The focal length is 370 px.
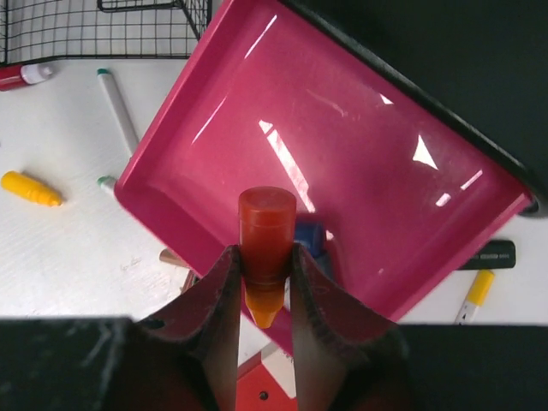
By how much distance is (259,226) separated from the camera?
12.5 cm

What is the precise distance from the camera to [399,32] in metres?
0.151

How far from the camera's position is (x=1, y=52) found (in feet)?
1.220

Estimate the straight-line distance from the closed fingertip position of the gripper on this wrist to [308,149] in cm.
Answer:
8.4

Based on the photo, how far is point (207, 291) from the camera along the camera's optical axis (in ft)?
0.308

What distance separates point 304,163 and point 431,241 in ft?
0.267

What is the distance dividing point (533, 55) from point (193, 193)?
0.610ft

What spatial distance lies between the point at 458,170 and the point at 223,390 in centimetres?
17.0

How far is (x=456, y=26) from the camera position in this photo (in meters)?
0.148

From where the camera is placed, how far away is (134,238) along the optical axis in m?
0.357

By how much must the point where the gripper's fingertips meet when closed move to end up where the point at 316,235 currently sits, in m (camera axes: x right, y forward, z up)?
(0.027, 0.060, 0.002)

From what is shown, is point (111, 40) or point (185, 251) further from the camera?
point (111, 40)

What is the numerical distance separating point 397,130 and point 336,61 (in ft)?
0.163

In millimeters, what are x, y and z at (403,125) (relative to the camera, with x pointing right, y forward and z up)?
(69, 197, 42)

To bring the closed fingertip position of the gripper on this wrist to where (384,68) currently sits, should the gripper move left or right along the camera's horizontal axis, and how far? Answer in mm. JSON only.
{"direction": "right", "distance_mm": 48}

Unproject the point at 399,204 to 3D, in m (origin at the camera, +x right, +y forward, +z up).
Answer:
(0.069, 0.203, 0.001)

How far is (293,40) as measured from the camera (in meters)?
0.204

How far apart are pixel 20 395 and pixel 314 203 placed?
7.60 inches

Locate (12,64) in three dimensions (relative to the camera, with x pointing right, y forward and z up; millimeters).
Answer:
(-265, 370, 143)

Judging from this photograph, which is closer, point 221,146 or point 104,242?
point 221,146

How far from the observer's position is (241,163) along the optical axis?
0.225 m

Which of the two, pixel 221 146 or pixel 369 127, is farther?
pixel 221 146

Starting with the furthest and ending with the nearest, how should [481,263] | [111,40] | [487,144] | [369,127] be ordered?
[111,40]
[481,263]
[369,127]
[487,144]

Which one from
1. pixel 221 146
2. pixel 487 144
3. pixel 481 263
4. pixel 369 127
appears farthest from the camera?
pixel 481 263

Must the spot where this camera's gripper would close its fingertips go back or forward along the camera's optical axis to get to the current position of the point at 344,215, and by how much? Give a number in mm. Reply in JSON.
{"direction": "forward", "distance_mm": 64}

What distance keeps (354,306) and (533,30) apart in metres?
0.137

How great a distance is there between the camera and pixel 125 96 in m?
0.358
